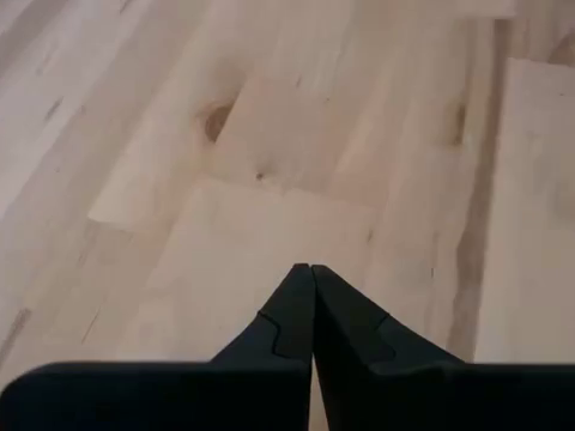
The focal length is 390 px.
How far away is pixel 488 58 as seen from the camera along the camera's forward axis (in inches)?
8.19

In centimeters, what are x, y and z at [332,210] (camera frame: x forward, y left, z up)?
(16.9, -1.9, 0.2)

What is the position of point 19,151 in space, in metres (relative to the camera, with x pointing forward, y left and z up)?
(0.193, 0.137, 0.033)

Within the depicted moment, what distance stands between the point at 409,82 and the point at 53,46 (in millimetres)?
210

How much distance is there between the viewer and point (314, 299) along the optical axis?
83 mm

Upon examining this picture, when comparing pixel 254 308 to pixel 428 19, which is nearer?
pixel 254 308

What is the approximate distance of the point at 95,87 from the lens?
21.2 centimetres

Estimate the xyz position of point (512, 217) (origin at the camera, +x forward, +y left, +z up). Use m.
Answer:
(0.164, -0.094, -0.001)

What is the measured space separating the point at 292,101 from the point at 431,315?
121 millimetres

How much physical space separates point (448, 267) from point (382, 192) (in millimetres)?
42

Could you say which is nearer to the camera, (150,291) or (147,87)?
(150,291)

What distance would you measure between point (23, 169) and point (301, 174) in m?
0.14

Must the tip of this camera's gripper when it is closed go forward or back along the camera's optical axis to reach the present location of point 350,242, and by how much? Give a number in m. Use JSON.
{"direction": "forward", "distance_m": 0.052}

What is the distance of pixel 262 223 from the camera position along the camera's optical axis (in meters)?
0.17

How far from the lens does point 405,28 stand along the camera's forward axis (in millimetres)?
222

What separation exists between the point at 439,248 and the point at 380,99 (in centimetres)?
8.3

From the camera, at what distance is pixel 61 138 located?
7.71 inches

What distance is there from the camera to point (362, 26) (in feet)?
0.74

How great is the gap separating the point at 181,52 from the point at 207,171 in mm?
88

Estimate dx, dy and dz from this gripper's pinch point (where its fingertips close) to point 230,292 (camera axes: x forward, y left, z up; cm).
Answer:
(4.3, 3.0, -1.1)

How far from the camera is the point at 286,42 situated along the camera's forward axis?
0.726ft

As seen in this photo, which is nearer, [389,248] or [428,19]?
[389,248]

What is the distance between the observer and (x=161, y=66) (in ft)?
0.71

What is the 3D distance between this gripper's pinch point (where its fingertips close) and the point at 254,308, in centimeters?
4.7

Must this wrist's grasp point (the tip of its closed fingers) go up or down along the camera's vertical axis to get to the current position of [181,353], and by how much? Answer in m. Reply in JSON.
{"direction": "down", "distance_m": 0.031}
